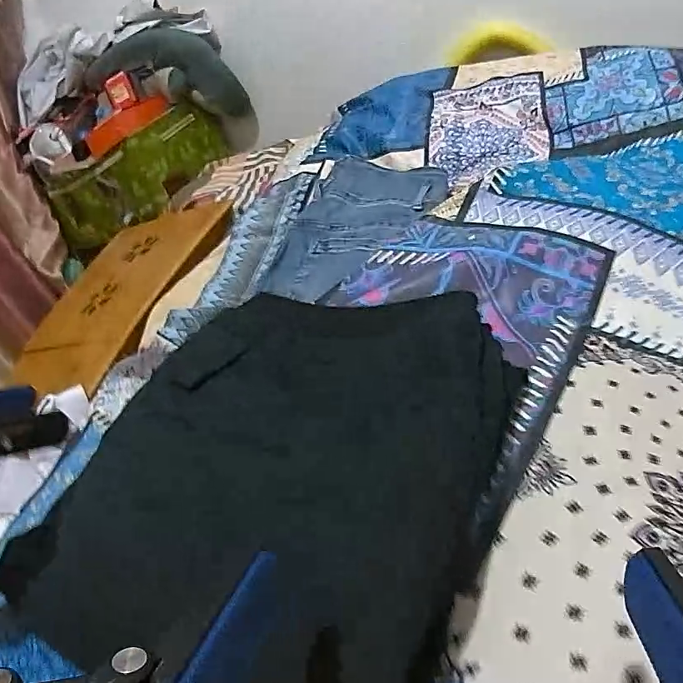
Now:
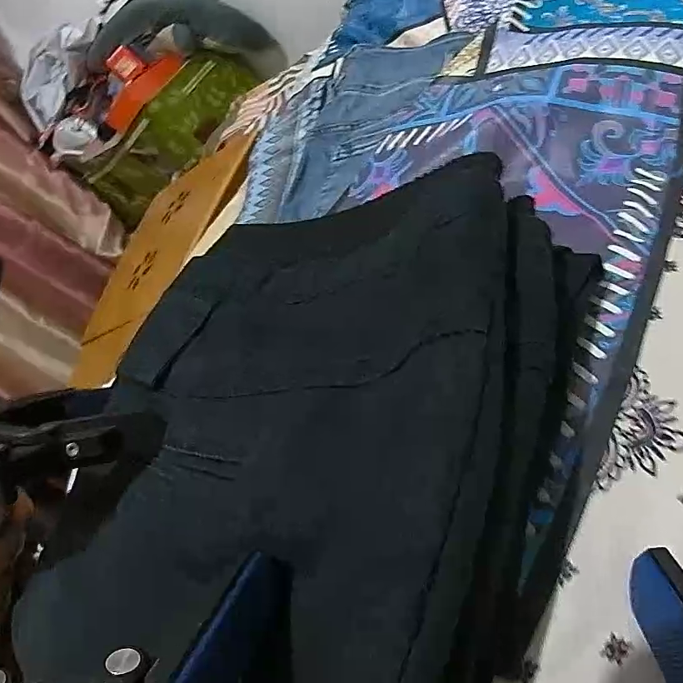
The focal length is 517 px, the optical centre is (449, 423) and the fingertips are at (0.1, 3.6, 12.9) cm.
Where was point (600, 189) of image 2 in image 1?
[530, 326]
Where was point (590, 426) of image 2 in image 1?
[513, 466]
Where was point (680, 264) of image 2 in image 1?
[577, 383]
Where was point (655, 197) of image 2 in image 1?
[567, 338]
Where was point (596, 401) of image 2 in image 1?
[517, 454]
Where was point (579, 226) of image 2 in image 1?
[514, 349]
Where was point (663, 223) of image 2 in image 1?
[570, 356]
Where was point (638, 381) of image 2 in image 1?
[543, 445]
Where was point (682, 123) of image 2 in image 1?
[596, 289]
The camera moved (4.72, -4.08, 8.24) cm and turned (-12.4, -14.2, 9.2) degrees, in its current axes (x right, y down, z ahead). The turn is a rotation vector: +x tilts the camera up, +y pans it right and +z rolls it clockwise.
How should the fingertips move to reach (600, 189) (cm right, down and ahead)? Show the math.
In image 1: (530, 326)
Lens distortion: too large to triangulate
Estimated depth ≈ 20.4 cm
Right of the camera ≈ 6.6 cm
Down from the camera ≈ -10.3 cm
From the fingertips = (right, down, depth) − fingertips = (6.6, -10.3, 20.4) − (0.1, 3.6, 12.9) = (6.5, -13.9, 7.5) cm
Is that point where the fingertips would close? no
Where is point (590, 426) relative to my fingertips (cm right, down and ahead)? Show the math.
In image 1: (513, 466)
Lens distortion: small
With the camera's turn undone = (513, 466) rotated by (12.4, 14.2, -9.2) degrees = (648, 330)
Shift in y = 330 − 426 = -96 px
Pixels from centre = 330 − 423 = -93 px
Depth = (focal length × move down − pixels from centre × move ahead) ÷ shift = (517 × (-4.08) − (-93) × 8.24) ÷ (-96) = (-2109.36 − (-766.32)) ÷ (-96) = -1343.04 ÷ (-96) = 14.0 cm
Right of the camera = (x − centre x) × depth ÷ focal length = (590 − 449) × 14.0 ÷ 517 = 3.8 cm
Down from the camera = (y − centre y) × depth ÷ focal length = (426 − 423) × 14.0 ÷ 517 = 0.1 cm
From the fingertips = (right, down, depth) − fingertips = (3.8, 0.1, 14.0) − (0.1, 3.6, 12.9) = (3.7, -3.5, 1.1) cm
Is that point where the fingertips would close? no
